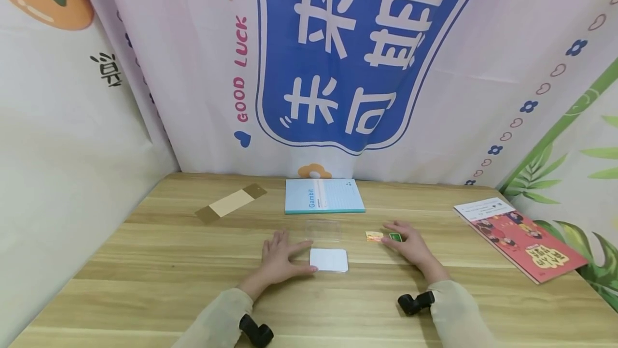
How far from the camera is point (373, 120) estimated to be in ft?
1.860

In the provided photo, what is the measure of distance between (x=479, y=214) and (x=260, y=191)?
590 millimetres

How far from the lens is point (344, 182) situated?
0.695m

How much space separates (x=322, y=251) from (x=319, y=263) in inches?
1.33

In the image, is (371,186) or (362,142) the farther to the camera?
(371,186)

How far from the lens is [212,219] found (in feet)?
1.815

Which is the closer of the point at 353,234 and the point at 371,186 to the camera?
the point at 353,234

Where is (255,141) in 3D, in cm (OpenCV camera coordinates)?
(-16.4, -9.9, 62.5)

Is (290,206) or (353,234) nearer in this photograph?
(353,234)

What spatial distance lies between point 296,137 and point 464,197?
1.707 ft

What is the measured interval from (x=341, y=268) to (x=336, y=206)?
18.8 cm

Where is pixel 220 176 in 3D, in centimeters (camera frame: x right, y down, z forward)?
(-28.5, 0.5, 68.8)

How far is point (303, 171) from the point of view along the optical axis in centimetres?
69.4

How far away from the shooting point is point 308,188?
66.2 centimetres

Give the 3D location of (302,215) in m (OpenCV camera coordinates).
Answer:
(-0.035, 0.113, 0.580)

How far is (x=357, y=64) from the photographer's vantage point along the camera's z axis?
45.8 centimetres

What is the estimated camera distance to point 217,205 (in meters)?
0.592

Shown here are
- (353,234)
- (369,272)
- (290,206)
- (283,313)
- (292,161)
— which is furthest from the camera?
(292,161)

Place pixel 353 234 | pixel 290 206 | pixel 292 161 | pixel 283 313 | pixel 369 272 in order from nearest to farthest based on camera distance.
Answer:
pixel 283 313 < pixel 369 272 < pixel 353 234 < pixel 290 206 < pixel 292 161

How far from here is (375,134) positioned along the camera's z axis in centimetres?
61.7

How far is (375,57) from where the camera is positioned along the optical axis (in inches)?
17.50

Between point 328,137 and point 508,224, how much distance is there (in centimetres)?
51.9

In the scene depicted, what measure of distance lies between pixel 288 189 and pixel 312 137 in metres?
0.177
